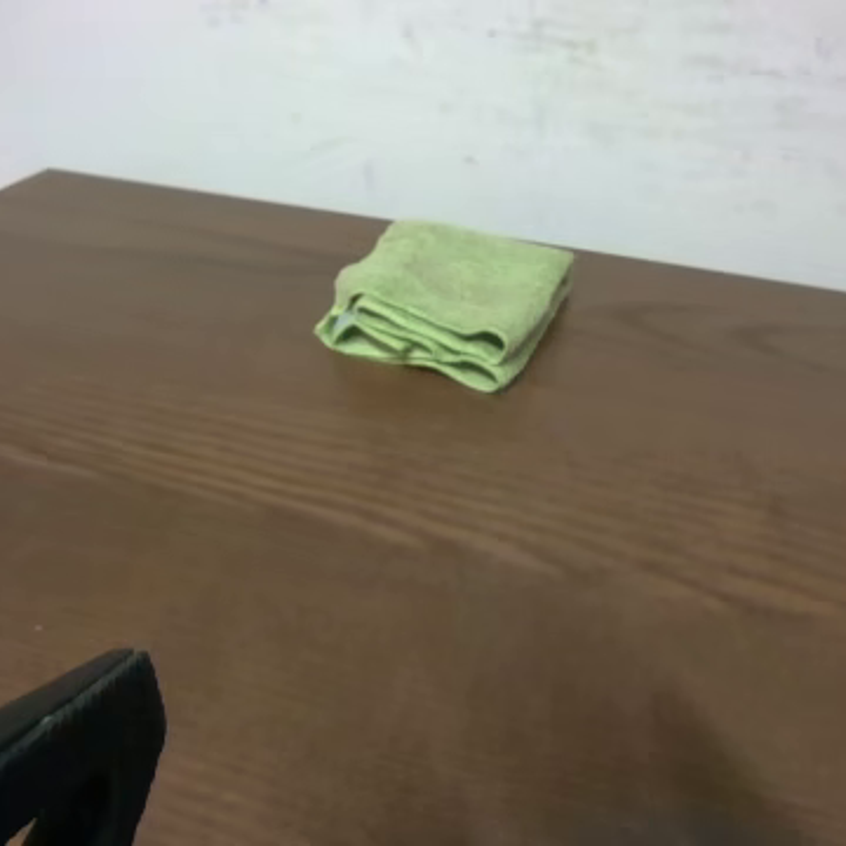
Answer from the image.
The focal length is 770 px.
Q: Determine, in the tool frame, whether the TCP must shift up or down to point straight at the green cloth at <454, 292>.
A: Down.
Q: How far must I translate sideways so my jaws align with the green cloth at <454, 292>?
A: 3.1 centimetres left.
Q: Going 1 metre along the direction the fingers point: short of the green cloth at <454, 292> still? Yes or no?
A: No.
